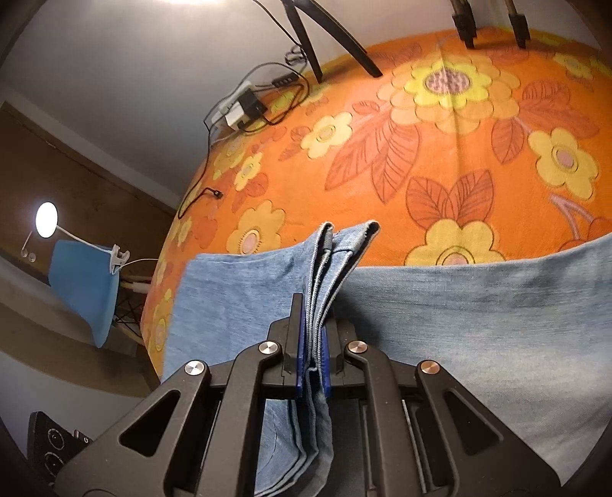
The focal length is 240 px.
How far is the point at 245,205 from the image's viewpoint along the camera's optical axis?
28.7 cm

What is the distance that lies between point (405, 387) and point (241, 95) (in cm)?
51.4

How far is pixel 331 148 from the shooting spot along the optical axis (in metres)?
0.223

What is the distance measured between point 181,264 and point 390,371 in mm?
393

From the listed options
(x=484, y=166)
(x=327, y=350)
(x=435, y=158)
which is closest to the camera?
(x=327, y=350)

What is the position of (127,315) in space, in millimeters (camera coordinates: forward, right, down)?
(932, -915, 350)

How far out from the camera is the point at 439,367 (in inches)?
2.55

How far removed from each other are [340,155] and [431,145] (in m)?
0.087

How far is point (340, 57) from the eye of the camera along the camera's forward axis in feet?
1.047

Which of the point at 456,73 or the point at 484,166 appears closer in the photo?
the point at 484,166

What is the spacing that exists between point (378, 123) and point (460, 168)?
97mm

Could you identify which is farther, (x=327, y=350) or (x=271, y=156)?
(x=271, y=156)

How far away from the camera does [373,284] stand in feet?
0.455

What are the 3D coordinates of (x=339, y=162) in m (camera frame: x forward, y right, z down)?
(0.207, 0.031, -0.079)

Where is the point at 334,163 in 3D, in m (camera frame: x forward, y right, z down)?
(0.211, 0.027, -0.079)

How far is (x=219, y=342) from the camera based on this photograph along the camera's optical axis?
203mm

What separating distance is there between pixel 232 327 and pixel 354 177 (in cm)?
16.7

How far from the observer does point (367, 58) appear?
223mm

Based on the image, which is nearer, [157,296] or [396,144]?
[396,144]

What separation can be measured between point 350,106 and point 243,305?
0.237m

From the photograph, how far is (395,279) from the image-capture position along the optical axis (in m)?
0.131

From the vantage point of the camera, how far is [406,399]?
64mm

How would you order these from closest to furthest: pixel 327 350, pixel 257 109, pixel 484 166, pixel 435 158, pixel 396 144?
pixel 327 350
pixel 484 166
pixel 435 158
pixel 396 144
pixel 257 109
